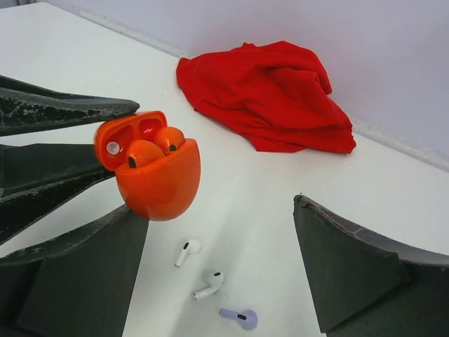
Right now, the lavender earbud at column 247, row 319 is 142 millimetres from the gripper tips.
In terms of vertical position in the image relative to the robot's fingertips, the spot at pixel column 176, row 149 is further up.
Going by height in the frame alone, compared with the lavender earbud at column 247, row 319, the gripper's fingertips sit higher.
